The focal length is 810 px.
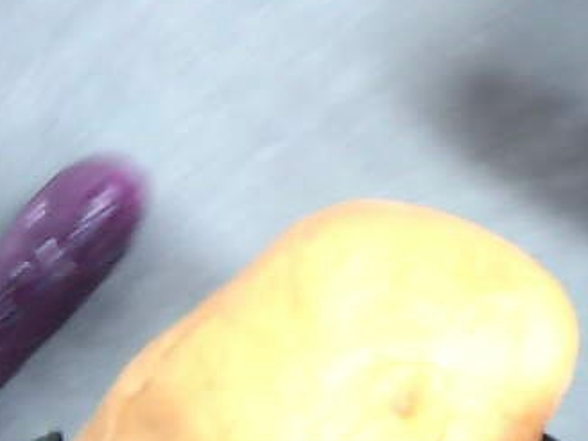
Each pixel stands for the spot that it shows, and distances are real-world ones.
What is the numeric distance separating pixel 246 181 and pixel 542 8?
166mm

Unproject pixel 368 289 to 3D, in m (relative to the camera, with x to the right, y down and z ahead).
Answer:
(0.009, 0.009, 0.101)

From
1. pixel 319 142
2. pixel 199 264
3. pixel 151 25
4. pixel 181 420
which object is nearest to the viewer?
pixel 181 420

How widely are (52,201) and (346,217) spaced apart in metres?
0.228

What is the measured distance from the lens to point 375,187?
362 millimetres

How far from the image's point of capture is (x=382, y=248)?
0.107 meters

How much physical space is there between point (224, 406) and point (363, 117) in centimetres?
29.5

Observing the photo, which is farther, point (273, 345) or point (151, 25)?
point (151, 25)

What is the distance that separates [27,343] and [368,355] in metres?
0.245

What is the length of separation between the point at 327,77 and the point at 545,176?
0.357 ft

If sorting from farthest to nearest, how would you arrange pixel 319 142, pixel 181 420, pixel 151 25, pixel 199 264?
pixel 151 25 → pixel 319 142 → pixel 199 264 → pixel 181 420

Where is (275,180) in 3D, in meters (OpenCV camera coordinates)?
(-0.008, -0.018, 0.364)

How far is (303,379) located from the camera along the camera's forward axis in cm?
9.3

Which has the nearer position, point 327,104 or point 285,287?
point 285,287

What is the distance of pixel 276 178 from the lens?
1.196 feet

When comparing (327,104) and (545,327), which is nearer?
(545,327)

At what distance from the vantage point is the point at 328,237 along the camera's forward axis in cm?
10.9

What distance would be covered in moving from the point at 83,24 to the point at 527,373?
1.126ft

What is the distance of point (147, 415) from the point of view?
0.321 feet

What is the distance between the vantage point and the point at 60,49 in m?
0.392

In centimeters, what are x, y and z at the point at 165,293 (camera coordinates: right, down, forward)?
(-5.4, 3.1, 34.2)

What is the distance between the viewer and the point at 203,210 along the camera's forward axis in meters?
0.358

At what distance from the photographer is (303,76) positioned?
38.6cm
